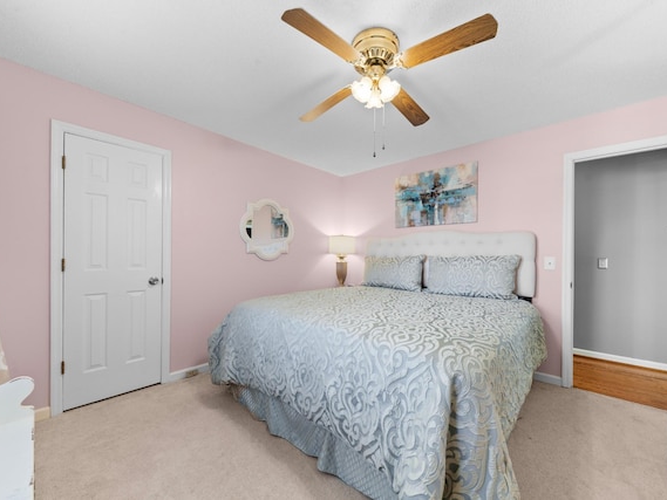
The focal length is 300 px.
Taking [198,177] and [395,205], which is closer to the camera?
[198,177]

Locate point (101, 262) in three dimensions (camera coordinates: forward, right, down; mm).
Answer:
(2338, -1734, 98)

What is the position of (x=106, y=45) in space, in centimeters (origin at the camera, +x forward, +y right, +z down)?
(178, -129, -117)

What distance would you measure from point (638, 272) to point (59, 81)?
17.2 feet

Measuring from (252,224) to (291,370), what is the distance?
2.00 metres

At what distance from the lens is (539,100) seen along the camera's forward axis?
2.21m

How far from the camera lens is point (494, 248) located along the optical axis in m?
2.88

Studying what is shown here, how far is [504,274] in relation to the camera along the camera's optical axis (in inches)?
101

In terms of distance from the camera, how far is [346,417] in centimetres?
134

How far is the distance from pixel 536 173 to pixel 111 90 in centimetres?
352

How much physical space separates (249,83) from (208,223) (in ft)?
4.49

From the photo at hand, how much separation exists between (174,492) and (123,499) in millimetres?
209

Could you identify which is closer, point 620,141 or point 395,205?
point 620,141

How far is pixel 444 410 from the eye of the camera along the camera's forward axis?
103 centimetres

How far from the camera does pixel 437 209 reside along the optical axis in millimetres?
3342

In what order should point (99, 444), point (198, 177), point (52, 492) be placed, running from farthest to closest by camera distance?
1. point (198, 177)
2. point (99, 444)
3. point (52, 492)

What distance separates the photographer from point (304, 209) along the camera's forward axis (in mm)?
3861

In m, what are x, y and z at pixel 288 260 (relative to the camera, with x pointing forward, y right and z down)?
(3.68, -0.53, 0.13)

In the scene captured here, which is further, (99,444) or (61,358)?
(61,358)

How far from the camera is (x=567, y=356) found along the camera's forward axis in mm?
2497

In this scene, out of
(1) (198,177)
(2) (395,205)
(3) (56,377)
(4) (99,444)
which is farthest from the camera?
(2) (395,205)

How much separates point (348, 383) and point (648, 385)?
9.59ft

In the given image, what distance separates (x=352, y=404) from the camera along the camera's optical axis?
1318 millimetres
